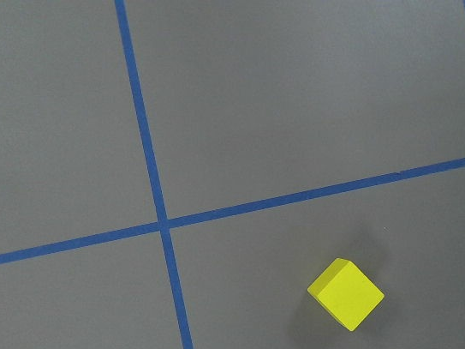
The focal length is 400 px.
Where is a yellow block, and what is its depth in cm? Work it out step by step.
Pixel: (345, 291)
Edge pixels: (324, 271), (367, 314)
Apparent size = sqrt((367 - 324)^2 + (314 - 271)^2) = 61 px
Actual size: about 6.3 cm
Distance = focal length * actual size / apparent size = 400 * 6.3 / 61 = 41.3 cm
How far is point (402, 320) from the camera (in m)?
0.444
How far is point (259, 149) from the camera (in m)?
0.443
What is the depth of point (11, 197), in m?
0.417
